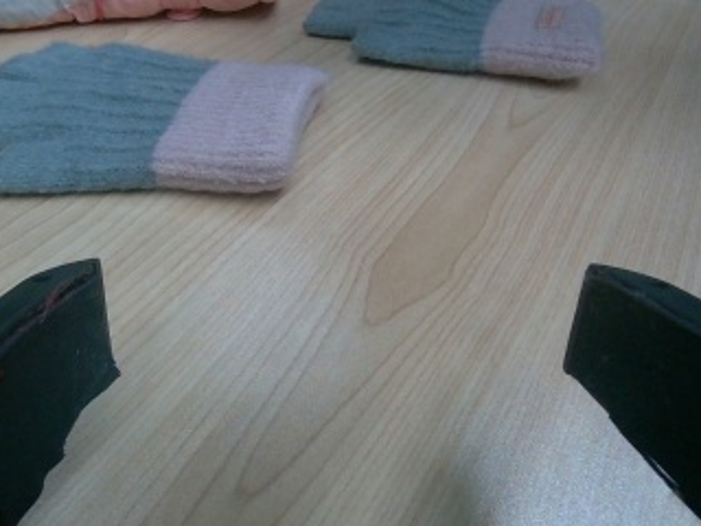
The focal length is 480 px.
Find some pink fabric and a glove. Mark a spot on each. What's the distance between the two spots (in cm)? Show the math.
Pink fabric: pixel (226, 147), depth ≈ 17.7 cm
Glove: pixel (110, 117), depth ≈ 20.1 cm
Offset in the image plane ≈ 5.6 cm
Depth offset = 20.1 - 17.7 = 2.4 cm
Distance = √(offset in the image plane² + depth offset²) = √(5.6² + 2.4²) = 6.1 cm
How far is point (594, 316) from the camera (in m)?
0.08
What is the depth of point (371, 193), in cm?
18.1
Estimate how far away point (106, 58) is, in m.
0.23
